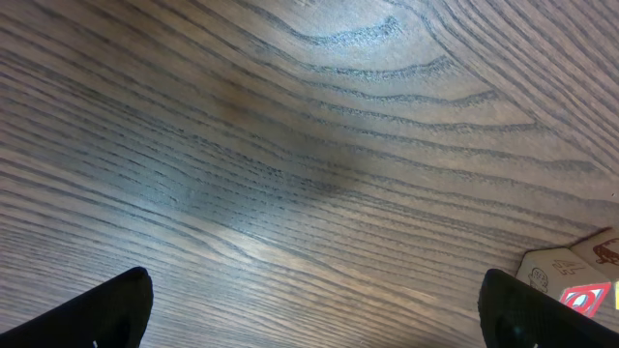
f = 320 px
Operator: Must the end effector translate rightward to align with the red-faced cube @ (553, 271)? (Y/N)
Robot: Y
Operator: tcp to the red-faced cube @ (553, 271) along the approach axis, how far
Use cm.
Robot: Around 7.1 centimetres to go.
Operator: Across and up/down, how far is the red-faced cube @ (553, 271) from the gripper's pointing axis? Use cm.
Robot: The gripper should go 14.6 centimetres to the right and 6.1 centimetres down.
